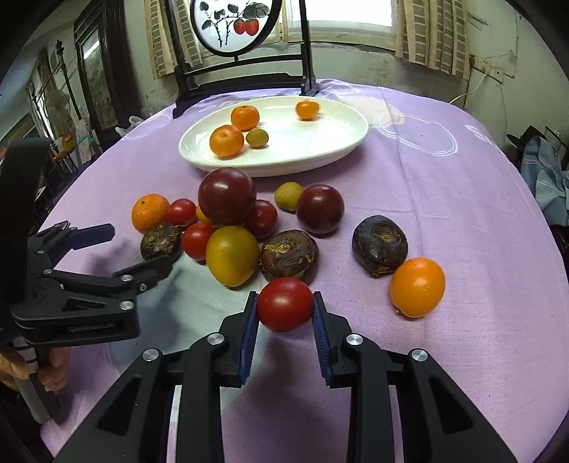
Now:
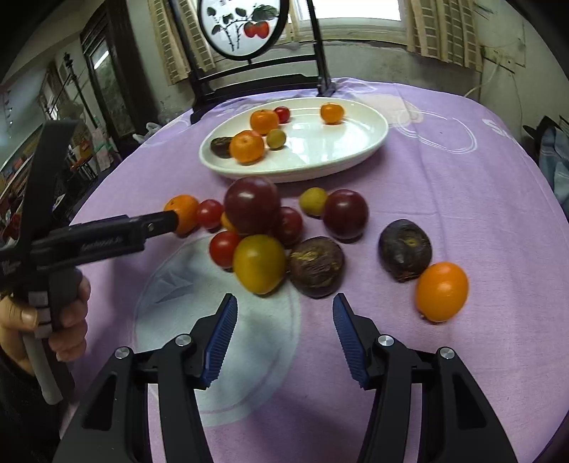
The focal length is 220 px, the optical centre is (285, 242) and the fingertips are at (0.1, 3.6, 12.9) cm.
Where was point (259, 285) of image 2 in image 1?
[231, 277]
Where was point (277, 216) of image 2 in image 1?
[251, 208]
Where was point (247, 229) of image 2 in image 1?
[220, 220]
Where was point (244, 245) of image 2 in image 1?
[217, 236]
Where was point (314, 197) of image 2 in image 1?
[289, 191]
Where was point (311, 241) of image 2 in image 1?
[285, 234]
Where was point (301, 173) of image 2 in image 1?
[278, 167]
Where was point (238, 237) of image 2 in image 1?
[212, 228]
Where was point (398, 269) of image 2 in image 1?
[373, 264]
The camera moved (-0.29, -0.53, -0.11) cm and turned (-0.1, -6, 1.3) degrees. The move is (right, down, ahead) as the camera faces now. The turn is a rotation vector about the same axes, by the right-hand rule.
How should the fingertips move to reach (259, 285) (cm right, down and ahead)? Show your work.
Same point in image 1: (231, 277)
Lens distortion: small
Without the rotation = (231, 277) rotated by (0.1, 6, -1.3) degrees = (256, 277)
Disparity in y = 277 - 285 = -8 px, too small to triangulate
Depth ≈ 14.4 cm
Right of the camera = (x - centre x) * depth / focal length = (259 - 285) * 14.4 / 220 = -1.7 cm
Down from the camera = (y - centre y) * depth / focal length = (285 - 242) * 14.4 / 220 = 2.8 cm
From the fingertips = (right, down, depth) - fingertips = (-1.7, 2.8, 14.4) - (0.1, 3.6, 12.9) = (-1.8, -0.8, 1.5) cm
Would closing now pinch that exact spot? no
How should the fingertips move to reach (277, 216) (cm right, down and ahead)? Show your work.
Same point in image 1: (251, 208)
Lens distortion: small
Without the rotation = (251, 208) rotated by (0.1, 6, -1.3) degrees = (274, 208)
Disparity in y = 208 - 216 = -8 px, too small to triangulate
Depth ≈ 14.9 cm
Right of the camera = (x - centre x) * depth / focal length = (277 - 285) * 14.9 / 220 = -0.5 cm
Down from the camera = (y - centre y) * depth / focal length = (216 - 242) * 14.9 / 220 = -1.8 cm
From the fingertips = (right, down, depth) - fingertips = (-0.5, -1.8, 14.9) - (0.1, 3.6, 12.9) = (-0.6, -5.4, 2.0) cm
Would closing now pinch that exact spot? no
